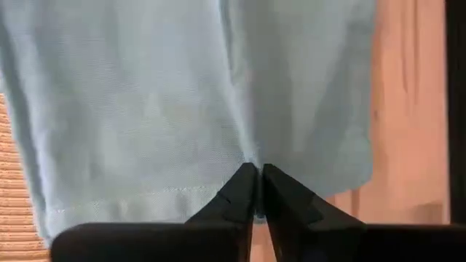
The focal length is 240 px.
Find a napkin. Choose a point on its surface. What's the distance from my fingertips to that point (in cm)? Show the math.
Where the fingertips would meet: pixel (256, 174), depth ~ 11.0 cm
Napkin: pixel (182, 94), depth ~ 13.2 cm
Forward = object depth - fingertip depth = 13.2 - 11.0 = 2.2 cm
Right of the fingertips ~ -4.0 cm
Down from the fingertips ~ -4.1 cm
Distance = sqrt(forward**2 + right**2 + down**2) = sqrt(2.2**2 + (-4.0)**2 + (-4.1)**2) = 6.1 cm
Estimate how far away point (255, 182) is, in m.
0.094
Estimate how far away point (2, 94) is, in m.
0.119
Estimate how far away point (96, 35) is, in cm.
12.2
